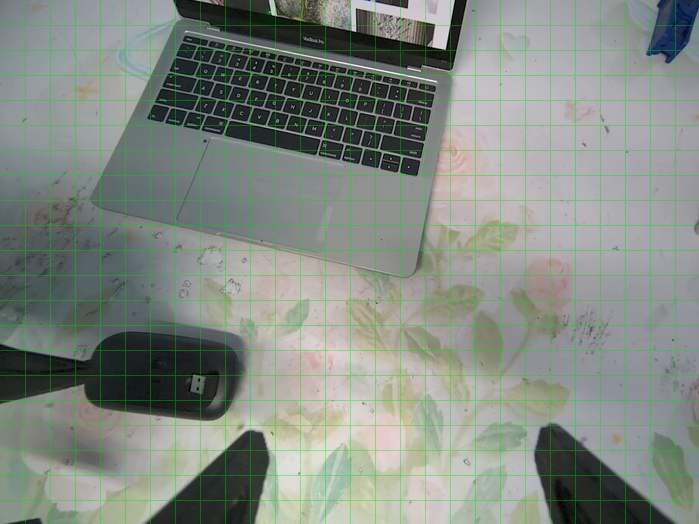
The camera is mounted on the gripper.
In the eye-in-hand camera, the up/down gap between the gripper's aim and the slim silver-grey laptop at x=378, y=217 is 4 millimetres up.
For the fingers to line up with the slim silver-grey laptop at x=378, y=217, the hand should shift 15 millimetres left.
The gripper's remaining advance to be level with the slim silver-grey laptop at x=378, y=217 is 207 millimetres.
